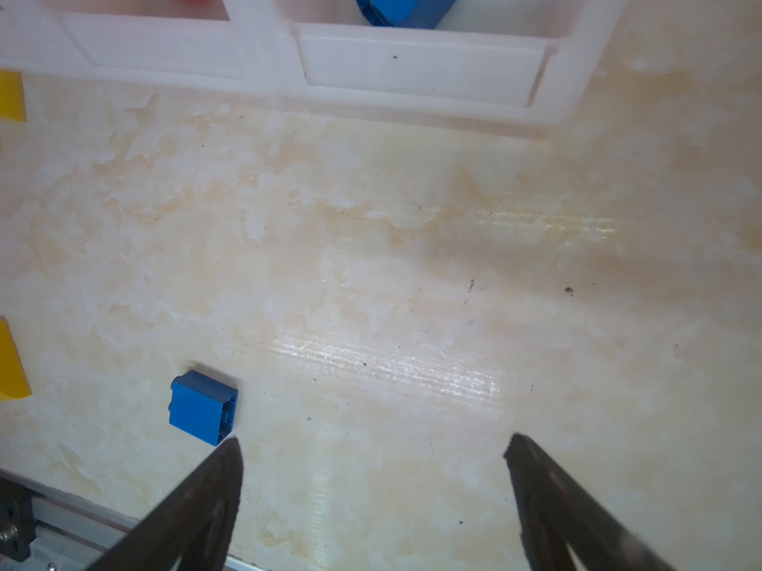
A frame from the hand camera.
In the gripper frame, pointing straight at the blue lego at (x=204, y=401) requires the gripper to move down.
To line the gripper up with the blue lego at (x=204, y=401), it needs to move 11cm left.
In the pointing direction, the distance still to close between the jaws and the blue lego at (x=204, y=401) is 9cm.
